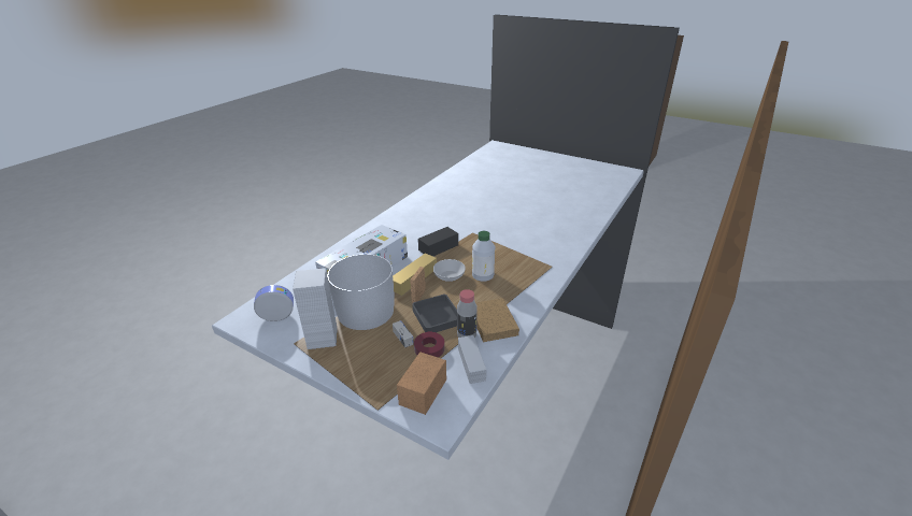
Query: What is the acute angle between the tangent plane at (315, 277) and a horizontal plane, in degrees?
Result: 0
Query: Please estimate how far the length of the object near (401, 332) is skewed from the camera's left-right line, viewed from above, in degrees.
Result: 59
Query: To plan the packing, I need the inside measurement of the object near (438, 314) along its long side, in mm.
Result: 92
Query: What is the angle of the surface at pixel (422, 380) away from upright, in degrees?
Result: 90
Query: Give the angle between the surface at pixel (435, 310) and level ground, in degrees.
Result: 0
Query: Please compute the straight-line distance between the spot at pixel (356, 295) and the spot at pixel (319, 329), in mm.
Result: 104
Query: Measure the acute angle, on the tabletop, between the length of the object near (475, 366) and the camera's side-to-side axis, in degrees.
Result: 77
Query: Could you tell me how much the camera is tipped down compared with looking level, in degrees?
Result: 34
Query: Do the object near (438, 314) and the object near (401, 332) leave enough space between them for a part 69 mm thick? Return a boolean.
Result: False
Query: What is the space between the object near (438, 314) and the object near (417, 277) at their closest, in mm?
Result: 13
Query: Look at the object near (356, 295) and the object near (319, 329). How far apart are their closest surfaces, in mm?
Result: 8
